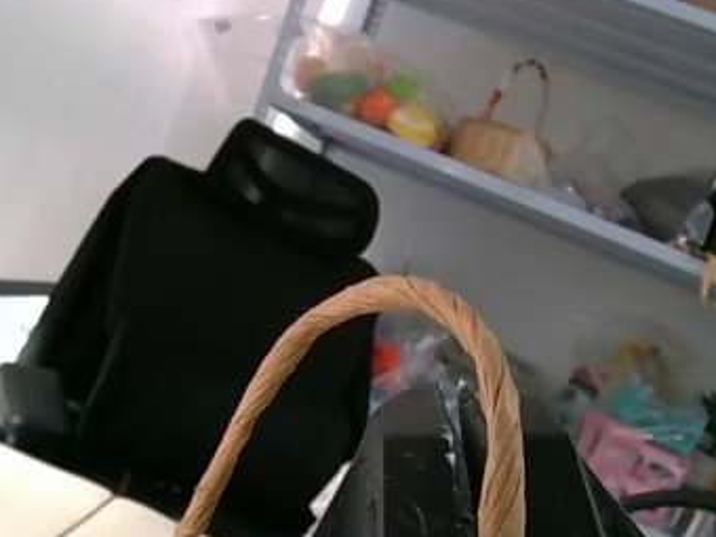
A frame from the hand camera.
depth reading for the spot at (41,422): 0.9 m
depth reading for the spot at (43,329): 1.3 m
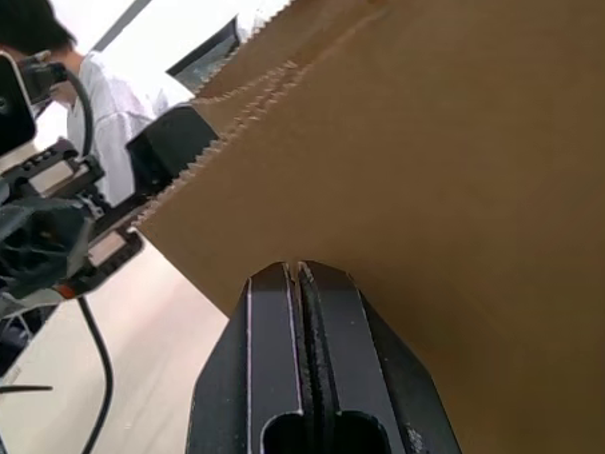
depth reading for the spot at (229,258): 0.1 m
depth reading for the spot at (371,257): 0.1 m
